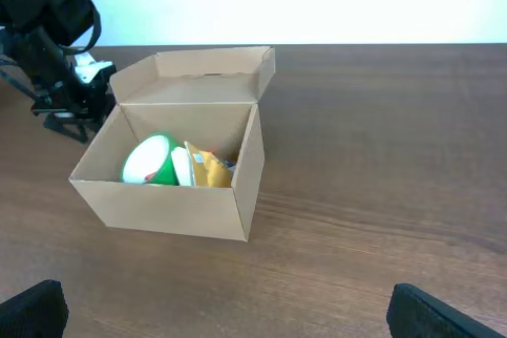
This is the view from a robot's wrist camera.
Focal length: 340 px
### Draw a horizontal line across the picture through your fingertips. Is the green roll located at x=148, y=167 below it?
No.

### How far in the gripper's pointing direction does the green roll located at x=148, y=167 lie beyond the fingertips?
30.1 cm.

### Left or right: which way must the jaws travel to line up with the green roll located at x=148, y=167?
Left.

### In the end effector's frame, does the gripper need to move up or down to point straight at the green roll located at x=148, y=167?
Down.

